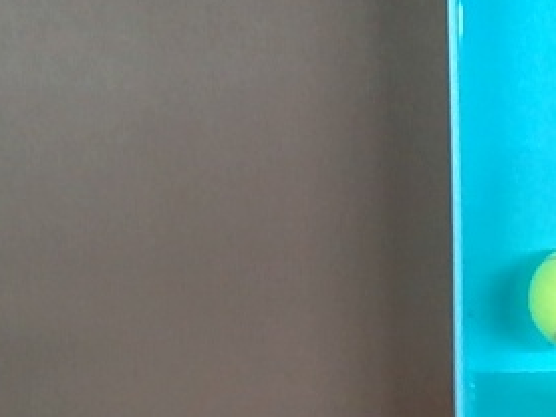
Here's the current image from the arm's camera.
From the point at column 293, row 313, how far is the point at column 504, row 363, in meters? 0.149 m
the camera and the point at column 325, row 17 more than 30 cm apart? yep
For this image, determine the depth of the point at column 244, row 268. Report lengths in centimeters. 53.6 cm
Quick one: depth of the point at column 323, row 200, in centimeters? 52.3 cm
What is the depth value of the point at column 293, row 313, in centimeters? 53.3 cm
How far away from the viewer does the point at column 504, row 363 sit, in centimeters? 51.1 cm
